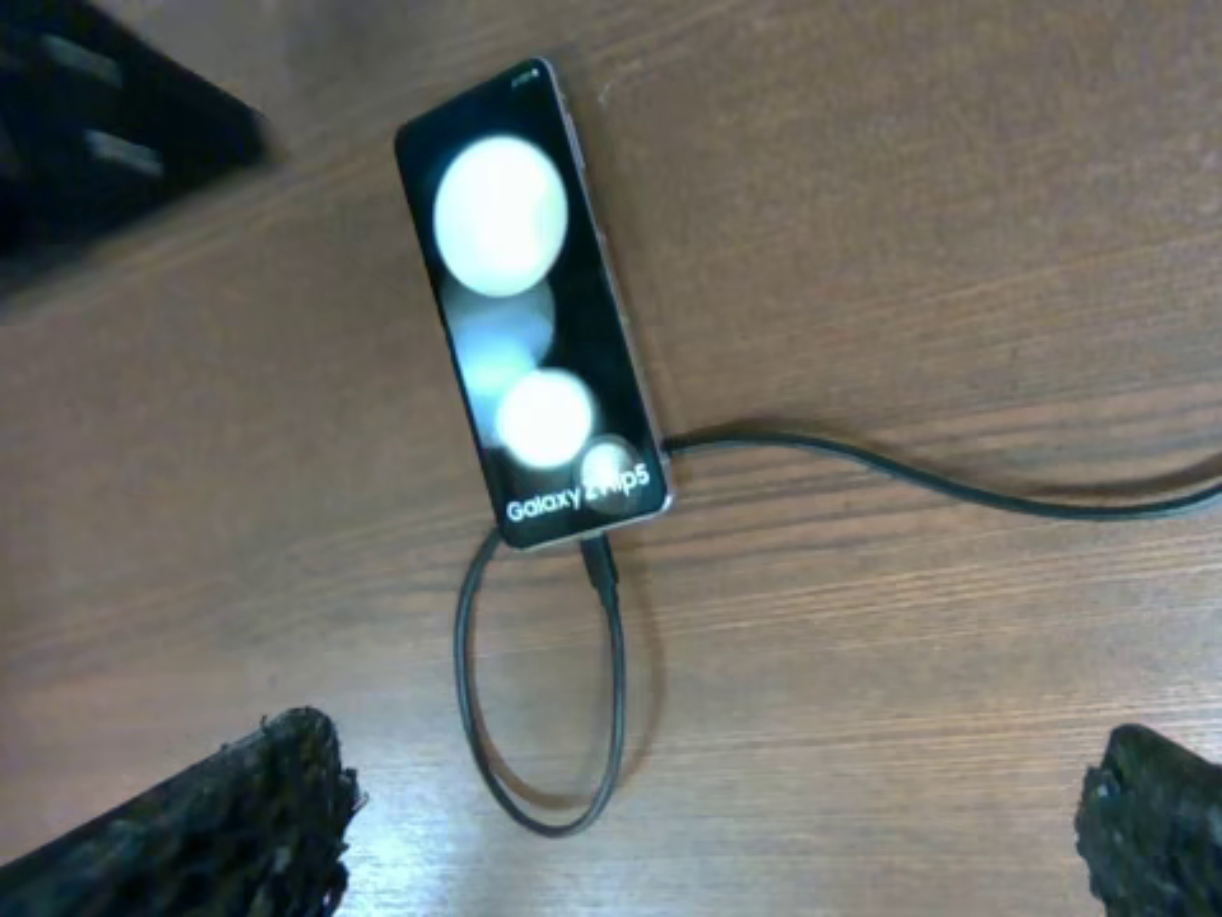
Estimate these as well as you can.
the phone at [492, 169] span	16.6 centimeters
